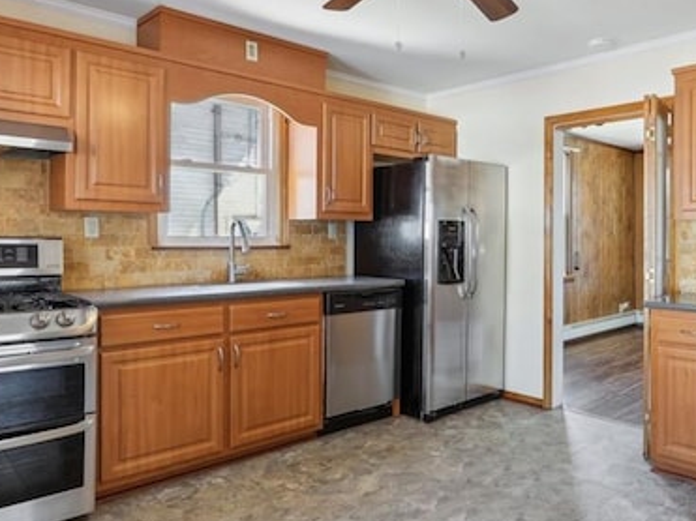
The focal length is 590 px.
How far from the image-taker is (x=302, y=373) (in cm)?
363

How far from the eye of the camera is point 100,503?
9.76 feet

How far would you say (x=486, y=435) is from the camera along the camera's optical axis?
3.70 metres

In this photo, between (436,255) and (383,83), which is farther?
(383,83)

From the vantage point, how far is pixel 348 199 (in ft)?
13.6

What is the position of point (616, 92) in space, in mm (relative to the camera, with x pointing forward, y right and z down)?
(3790, 1823, -1141)

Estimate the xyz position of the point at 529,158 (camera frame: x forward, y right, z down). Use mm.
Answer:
(4352, 1393, -781)

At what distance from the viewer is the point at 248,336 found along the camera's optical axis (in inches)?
134

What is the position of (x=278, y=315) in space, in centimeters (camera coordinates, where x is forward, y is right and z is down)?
(351, -38, 32)

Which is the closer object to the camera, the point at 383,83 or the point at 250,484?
the point at 250,484

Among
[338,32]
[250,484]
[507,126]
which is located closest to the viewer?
[250,484]

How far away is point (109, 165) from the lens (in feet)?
10.5

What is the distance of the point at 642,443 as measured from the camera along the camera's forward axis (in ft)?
11.1

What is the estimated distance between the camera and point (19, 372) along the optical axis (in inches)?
104

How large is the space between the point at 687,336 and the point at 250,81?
287 centimetres

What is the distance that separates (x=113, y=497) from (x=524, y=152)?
3.42m

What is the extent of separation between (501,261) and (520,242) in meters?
0.20

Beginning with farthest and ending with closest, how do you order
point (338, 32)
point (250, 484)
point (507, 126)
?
point (507, 126), point (338, 32), point (250, 484)

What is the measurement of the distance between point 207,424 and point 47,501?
778mm

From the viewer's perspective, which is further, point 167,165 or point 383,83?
point 383,83

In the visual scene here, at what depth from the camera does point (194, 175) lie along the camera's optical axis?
395 centimetres

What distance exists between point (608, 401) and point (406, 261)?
1.92m

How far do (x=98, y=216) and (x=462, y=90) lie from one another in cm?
296
